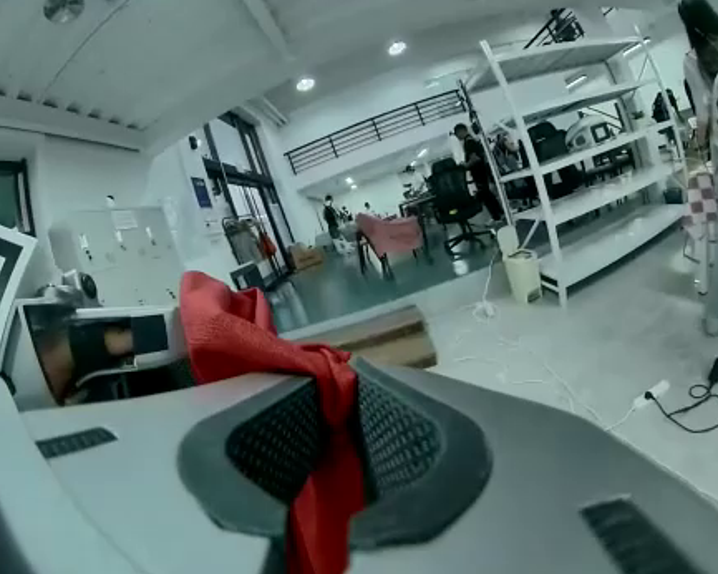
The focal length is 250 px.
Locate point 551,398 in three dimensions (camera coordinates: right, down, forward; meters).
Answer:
(0.944, 0.586, 1.062)

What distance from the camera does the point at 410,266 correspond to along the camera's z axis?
10.123ft

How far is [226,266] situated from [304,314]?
39.36 inches

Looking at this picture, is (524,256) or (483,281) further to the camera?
(483,281)

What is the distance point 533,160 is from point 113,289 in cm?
284.0

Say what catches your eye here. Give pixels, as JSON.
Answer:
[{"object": "red tablecloth", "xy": [335, 491]}]

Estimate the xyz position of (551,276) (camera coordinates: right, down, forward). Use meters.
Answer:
(1.499, -0.033, 1.708)

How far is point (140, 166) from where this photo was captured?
6.202 feet

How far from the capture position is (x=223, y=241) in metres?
3.118

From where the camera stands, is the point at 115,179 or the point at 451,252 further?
the point at 451,252

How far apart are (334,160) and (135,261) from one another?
13.710 feet

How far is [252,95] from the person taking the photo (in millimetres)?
1772

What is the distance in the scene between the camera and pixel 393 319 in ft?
7.074

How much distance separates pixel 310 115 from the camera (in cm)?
437.3

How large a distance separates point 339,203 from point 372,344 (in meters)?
3.855

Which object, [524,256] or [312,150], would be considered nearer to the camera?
[524,256]

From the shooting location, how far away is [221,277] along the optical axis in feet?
7.601

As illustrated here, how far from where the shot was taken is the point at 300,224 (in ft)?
16.749
